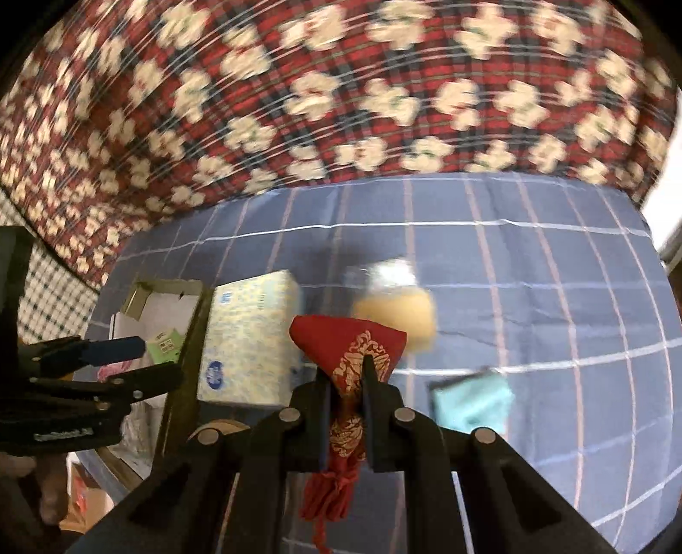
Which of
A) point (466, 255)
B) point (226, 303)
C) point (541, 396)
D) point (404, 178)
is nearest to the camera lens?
point (541, 396)

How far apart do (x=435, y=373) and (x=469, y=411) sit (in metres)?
0.049

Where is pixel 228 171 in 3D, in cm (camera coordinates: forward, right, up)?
(38.7, -18.5, 17.9)

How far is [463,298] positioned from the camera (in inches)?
9.78

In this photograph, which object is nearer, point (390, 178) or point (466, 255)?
point (466, 255)

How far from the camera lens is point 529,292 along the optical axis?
230 mm

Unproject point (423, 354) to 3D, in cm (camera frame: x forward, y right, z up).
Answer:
(22.9, 7.6, -7.0)

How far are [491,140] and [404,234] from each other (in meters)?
0.204

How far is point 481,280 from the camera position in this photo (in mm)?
253

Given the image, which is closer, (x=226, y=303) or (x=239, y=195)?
(x=226, y=303)

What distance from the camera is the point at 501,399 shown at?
172 mm

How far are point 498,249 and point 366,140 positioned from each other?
0.232 meters

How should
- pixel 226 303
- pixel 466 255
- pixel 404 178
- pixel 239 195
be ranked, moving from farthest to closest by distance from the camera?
pixel 239 195 → pixel 404 178 → pixel 466 255 → pixel 226 303

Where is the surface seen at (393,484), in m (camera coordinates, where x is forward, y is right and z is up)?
(0.168, 0.044, -0.173)

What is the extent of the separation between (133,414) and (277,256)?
0.294 meters

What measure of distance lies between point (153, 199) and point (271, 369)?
18.76 inches

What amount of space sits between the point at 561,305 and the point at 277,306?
295 mm

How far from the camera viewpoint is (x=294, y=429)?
0.070 metres

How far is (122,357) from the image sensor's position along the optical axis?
0.493 ft

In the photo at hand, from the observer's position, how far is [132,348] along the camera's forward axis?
0.159 meters

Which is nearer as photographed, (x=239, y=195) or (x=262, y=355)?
(x=262, y=355)

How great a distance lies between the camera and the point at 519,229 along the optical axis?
0.276m

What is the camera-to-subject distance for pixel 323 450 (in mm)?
65
